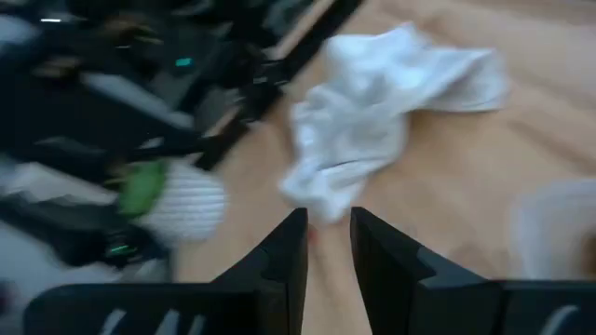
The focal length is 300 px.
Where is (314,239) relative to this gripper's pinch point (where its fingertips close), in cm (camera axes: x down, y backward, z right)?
(7.8, -29.8, 0.3)

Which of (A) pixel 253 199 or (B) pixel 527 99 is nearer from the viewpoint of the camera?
(B) pixel 527 99

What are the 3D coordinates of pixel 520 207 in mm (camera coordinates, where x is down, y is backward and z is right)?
(34, -262, 188)

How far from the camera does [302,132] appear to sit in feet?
1.569

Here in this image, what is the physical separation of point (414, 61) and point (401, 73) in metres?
0.044

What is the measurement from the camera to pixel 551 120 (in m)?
0.275

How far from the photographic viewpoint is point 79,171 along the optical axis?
0.604 m

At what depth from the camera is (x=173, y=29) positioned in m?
0.557

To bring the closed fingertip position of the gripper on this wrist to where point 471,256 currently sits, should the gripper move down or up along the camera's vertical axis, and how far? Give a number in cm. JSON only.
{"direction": "down", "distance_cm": 6.1}

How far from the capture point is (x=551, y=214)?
0.245 m

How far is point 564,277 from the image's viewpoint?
0.224m

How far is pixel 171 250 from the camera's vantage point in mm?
681

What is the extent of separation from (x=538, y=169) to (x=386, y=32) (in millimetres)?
331

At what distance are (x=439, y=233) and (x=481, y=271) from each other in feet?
0.166

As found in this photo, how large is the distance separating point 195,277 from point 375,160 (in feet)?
1.350

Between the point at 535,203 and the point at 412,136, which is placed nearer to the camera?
the point at 535,203

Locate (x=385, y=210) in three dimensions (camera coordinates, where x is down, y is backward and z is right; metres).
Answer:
(0.050, -0.352, 0.094)

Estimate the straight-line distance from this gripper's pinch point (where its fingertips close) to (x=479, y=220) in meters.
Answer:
0.231

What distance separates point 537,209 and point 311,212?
0.260m

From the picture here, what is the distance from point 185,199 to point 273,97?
0.277 meters

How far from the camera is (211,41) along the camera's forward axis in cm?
57.0

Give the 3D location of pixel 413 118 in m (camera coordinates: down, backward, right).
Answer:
(-0.062, -0.380, 0.138)

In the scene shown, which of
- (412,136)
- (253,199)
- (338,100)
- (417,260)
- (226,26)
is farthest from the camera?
(226,26)

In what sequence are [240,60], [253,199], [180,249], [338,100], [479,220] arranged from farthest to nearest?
[180,249], [240,60], [253,199], [338,100], [479,220]

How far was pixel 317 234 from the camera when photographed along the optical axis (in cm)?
40.6

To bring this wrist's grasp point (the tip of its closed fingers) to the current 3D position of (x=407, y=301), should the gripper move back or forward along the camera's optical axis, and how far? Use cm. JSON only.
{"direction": "back", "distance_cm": 4.8}
